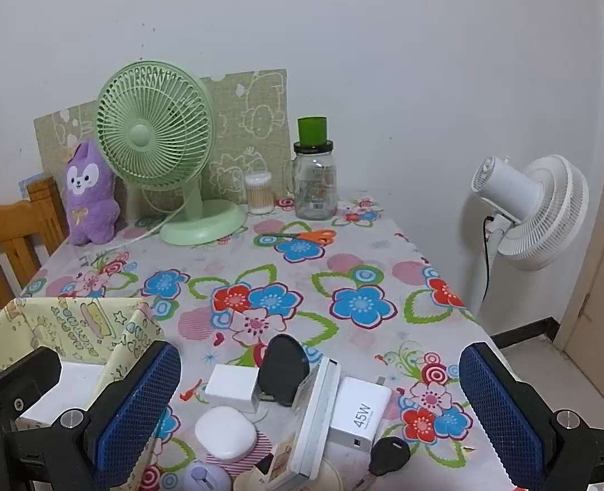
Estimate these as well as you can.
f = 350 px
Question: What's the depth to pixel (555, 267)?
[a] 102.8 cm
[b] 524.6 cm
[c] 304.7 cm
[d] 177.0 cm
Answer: [a] 102.8 cm

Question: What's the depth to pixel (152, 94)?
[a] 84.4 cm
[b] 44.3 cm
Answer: [b] 44.3 cm

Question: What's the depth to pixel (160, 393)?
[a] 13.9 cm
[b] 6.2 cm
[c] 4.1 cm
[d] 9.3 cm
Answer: [d] 9.3 cm

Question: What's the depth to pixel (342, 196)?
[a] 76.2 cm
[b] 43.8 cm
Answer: [a] 76.2 cm

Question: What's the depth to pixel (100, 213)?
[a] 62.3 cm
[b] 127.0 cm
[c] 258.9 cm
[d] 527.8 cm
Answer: [a] 62.3 cm

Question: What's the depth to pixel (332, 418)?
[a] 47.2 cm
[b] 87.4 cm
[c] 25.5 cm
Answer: [c] 25.5 cm

